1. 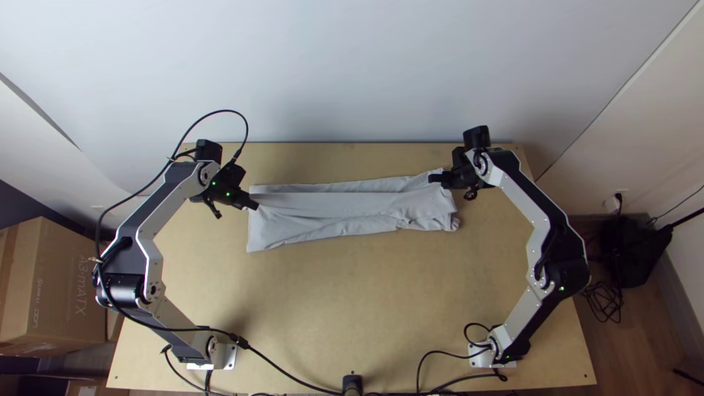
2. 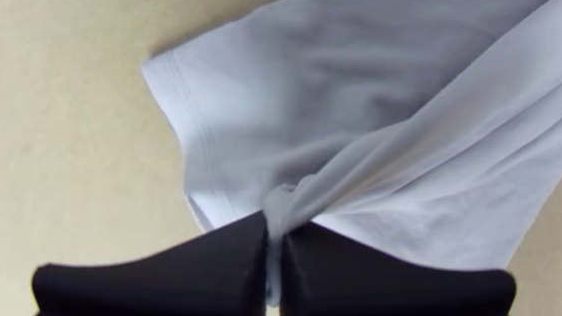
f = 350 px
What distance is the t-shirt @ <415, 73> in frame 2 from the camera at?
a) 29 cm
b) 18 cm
b
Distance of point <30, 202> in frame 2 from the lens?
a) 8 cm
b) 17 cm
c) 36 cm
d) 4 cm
b
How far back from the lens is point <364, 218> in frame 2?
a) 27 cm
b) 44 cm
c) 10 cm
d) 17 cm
d
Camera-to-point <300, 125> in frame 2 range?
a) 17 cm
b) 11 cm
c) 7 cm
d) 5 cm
a
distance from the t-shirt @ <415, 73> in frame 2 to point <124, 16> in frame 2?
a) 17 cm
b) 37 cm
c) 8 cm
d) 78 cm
a
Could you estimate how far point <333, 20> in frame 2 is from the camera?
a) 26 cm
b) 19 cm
b
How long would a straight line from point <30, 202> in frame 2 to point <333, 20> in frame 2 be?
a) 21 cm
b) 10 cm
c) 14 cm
a
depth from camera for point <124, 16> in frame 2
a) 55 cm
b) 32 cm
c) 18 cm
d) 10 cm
c
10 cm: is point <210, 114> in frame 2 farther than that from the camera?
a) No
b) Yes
b
